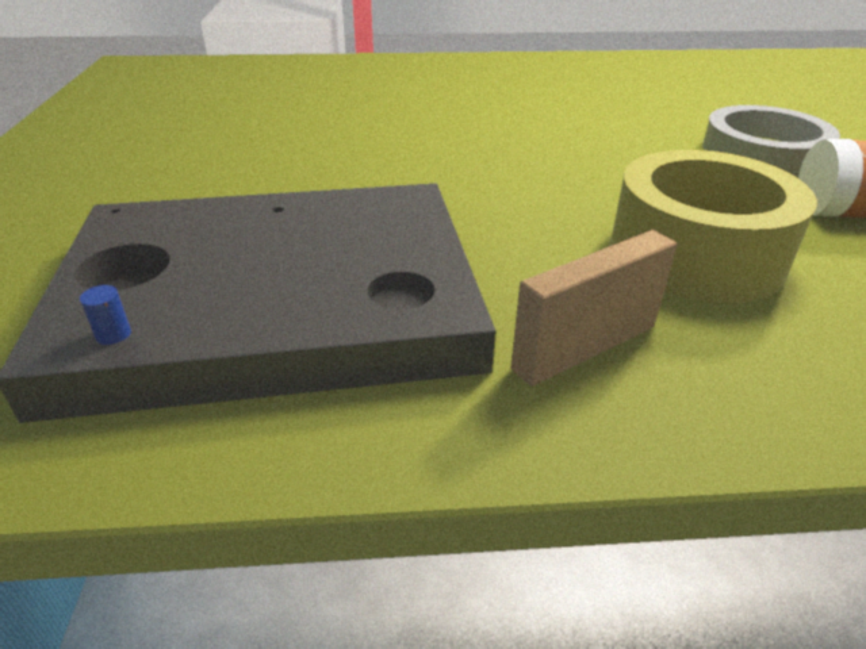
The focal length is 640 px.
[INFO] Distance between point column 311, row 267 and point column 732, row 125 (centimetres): 42.2 cm
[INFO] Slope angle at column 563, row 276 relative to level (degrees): 0°
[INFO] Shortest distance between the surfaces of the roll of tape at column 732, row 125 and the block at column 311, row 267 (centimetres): 25.4 cm
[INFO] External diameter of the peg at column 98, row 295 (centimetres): 1.5 cm
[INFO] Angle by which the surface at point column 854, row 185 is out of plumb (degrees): 13°
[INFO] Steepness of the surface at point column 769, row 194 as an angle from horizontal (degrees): 90°
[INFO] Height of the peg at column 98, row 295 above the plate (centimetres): 2.2 cm
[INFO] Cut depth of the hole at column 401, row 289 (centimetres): 1.0 cm
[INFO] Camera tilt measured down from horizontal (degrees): 37°
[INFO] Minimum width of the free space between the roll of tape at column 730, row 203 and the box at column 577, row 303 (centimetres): 3.2 cm
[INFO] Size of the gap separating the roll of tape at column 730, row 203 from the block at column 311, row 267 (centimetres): 10.2 cm
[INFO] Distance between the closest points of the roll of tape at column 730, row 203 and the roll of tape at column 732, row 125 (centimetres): 10.0 cm
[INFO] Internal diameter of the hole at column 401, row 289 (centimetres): 3.5 cm
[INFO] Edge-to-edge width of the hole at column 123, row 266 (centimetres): 4.8 cm
